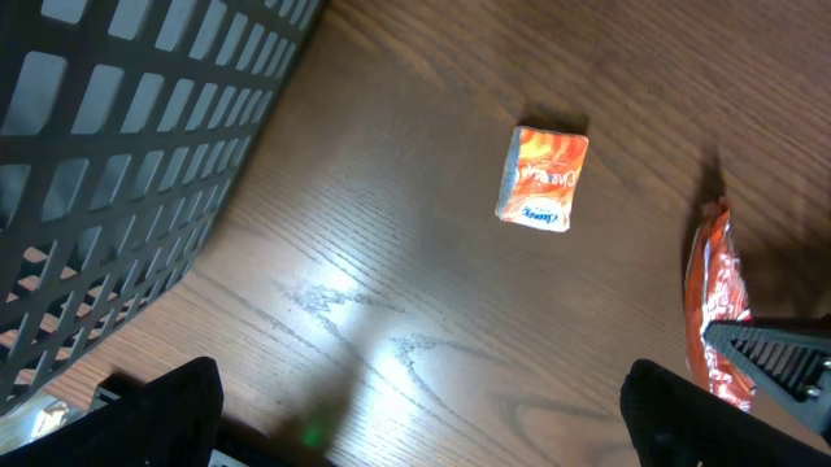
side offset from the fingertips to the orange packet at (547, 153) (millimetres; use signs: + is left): -96
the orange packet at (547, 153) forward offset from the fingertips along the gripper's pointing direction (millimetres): 238
